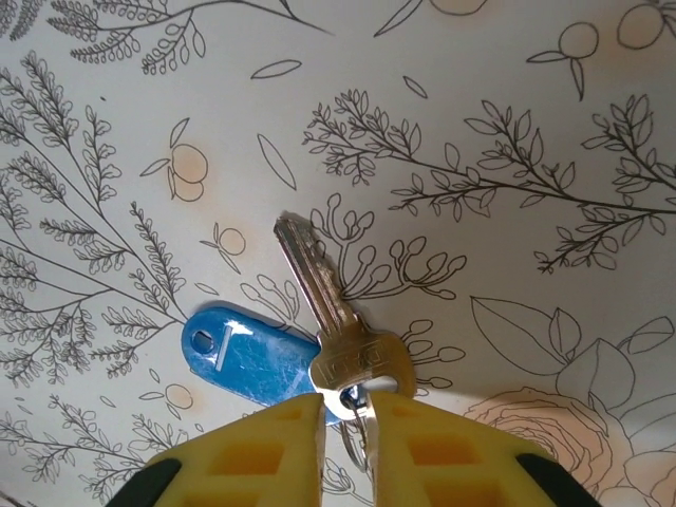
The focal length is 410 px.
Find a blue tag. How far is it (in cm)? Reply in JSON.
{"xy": [238, 360], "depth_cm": 11.0}
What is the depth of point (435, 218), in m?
0.086
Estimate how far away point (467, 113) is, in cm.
7.8
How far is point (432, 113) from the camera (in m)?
0.080
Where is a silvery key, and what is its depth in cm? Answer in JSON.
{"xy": [319, 301], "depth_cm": 9.8}
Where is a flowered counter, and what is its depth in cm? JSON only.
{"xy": [507, 106], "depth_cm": 7.6}
